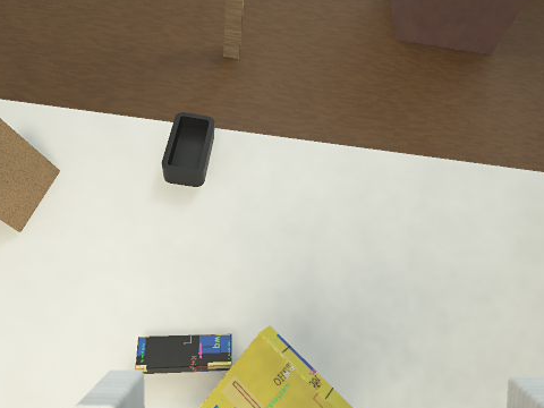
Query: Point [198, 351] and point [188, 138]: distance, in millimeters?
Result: 252
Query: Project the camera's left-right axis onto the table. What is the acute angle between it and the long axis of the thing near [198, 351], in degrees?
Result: 4
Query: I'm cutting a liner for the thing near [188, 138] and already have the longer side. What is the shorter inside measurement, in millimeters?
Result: 33
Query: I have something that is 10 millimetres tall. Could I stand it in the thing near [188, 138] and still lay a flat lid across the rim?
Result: yes
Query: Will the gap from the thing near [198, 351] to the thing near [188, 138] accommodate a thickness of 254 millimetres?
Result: no
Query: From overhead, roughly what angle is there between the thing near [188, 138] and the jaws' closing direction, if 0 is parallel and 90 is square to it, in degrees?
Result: 86
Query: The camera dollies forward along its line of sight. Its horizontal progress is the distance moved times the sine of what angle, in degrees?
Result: 35
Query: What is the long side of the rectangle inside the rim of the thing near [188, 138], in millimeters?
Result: 74
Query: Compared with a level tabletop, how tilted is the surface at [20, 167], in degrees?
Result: 59
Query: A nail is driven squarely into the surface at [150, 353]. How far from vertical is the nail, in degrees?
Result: 0
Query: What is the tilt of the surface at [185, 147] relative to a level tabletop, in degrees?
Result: 0
